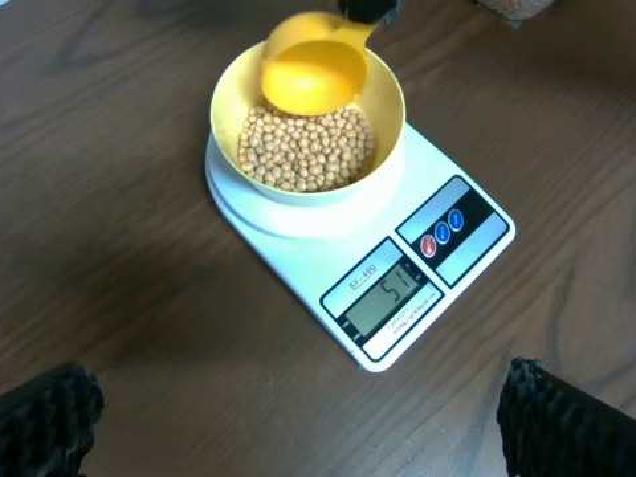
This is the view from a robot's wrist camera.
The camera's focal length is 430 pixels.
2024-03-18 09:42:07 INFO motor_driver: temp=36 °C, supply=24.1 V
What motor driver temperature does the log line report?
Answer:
The log line reports a temperature of 36 °C.
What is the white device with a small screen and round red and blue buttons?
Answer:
It is a digital kitchen scale.
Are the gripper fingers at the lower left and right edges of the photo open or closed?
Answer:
Wide open
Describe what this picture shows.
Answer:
A yellow scoop is held over a pale yellow bowl of small round beige beans, which sits on a white digital scale on a dark wooden surface.
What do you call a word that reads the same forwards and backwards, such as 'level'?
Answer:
Such a word is called a palindrome.
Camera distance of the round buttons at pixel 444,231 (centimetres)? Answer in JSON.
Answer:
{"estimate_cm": 30.4}
